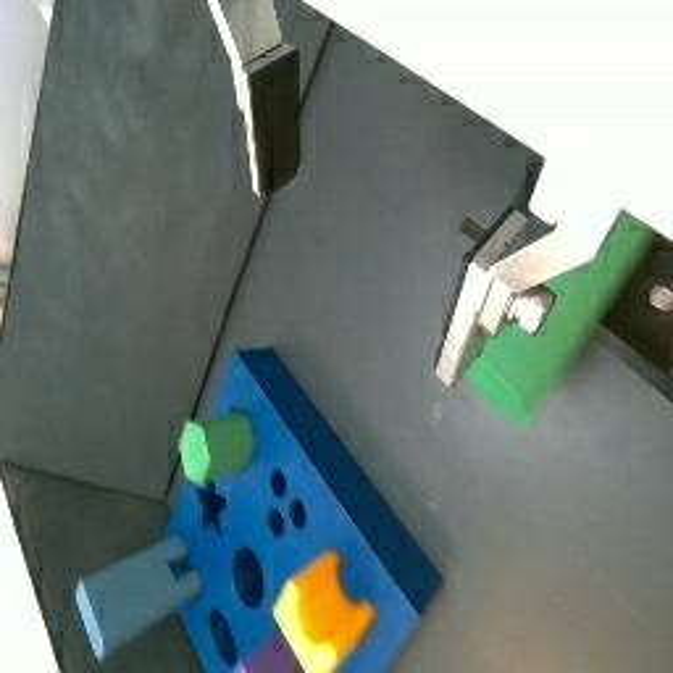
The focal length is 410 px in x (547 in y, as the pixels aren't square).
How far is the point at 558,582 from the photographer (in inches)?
10.89

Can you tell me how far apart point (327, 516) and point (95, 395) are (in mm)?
310

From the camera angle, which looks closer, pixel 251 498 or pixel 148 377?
pixel 251 498

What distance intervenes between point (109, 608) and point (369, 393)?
26.9 cm

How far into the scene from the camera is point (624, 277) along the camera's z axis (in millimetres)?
203

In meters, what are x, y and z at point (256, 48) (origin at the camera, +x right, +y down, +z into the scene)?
(-0.021, -0.064, 0.120)

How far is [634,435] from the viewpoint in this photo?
251mm

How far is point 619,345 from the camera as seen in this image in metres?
0.205

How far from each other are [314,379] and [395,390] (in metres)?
0.085

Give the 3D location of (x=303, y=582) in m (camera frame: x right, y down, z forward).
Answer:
(-0.018, 0.129, 0.291)

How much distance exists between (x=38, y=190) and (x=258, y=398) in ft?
0.852

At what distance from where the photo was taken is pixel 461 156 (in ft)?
1.014

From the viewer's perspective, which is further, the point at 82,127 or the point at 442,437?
the point at 82,127

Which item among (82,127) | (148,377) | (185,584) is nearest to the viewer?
(82,127)

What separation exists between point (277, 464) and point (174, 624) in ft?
0.785

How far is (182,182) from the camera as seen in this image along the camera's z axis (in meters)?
0.401

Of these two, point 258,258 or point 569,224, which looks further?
point 258,258

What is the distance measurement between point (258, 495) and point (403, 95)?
0.286m

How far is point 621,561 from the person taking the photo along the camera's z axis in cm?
25.6

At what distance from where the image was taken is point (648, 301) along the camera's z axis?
24.0 cm

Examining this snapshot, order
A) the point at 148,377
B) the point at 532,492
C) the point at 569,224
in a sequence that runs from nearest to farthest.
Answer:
the point at 569,224
the point at 532,492
the point at 148,377

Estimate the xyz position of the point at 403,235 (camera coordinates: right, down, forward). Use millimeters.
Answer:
(61, -64, 338)

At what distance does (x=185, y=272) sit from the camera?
433mm
